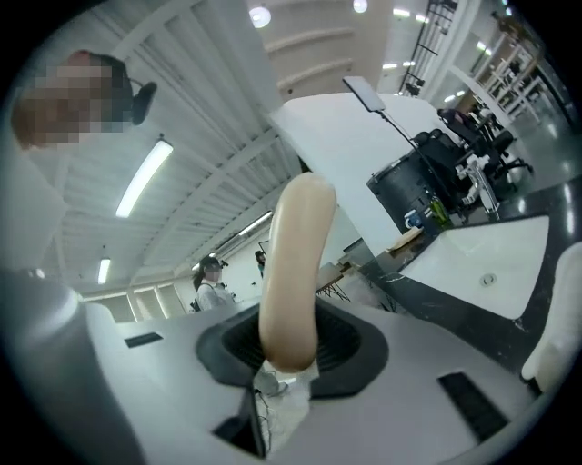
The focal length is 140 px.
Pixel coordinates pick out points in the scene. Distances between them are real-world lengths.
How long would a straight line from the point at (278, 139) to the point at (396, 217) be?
1.96 m or so.

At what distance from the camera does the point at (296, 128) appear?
Depth: 1.32 m.

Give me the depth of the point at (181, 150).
The camera is 1.36 m from the point at (181, 150).

